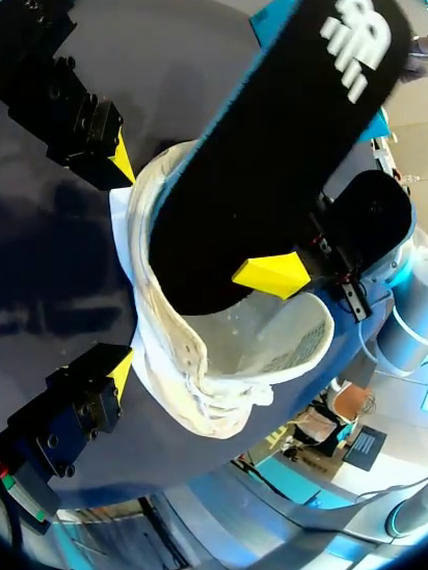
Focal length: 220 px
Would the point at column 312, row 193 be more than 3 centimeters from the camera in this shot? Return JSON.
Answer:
{"estimate": true}
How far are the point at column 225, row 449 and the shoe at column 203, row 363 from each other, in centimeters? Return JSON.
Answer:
{"estimate_cm": 29.0}
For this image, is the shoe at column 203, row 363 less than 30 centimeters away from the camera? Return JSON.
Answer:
{"estimate": true}
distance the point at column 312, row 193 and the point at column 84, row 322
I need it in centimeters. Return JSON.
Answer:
{"estimate_cm": 19.7}
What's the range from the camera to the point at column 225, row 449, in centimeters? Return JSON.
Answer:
{"estimate_cm": 29.2}
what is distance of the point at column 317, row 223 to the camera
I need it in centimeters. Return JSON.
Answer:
{"estimate_cm": 15.8}
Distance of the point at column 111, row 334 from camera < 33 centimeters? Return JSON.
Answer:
{"estimate": true}
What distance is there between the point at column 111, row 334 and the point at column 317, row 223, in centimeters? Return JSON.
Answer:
{"estimate_cm": 20.5}
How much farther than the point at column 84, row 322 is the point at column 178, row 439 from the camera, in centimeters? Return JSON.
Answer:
{"estimate_cm": 6.7}
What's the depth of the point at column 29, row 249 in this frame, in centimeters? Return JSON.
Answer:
{"estimate_cm": 13.6}
